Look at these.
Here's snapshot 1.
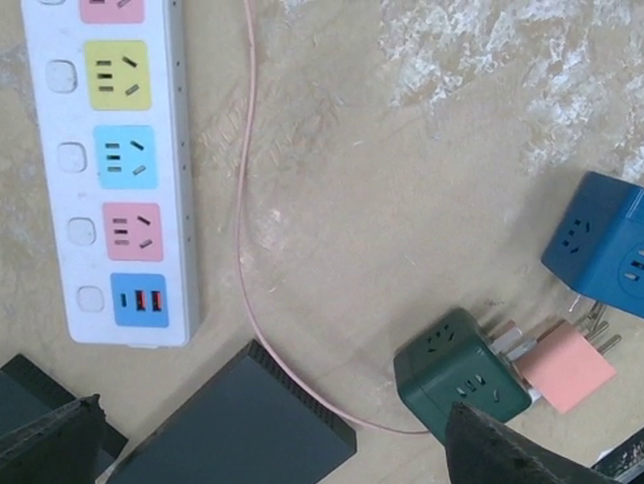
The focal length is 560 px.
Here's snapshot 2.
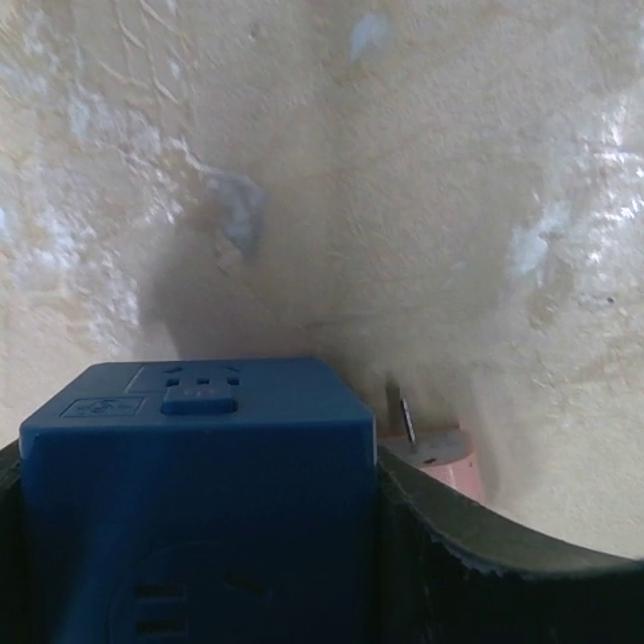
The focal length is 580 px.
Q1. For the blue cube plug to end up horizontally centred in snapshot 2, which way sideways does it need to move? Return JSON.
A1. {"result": "right"}

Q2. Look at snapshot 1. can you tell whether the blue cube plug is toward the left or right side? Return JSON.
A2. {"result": "right"}

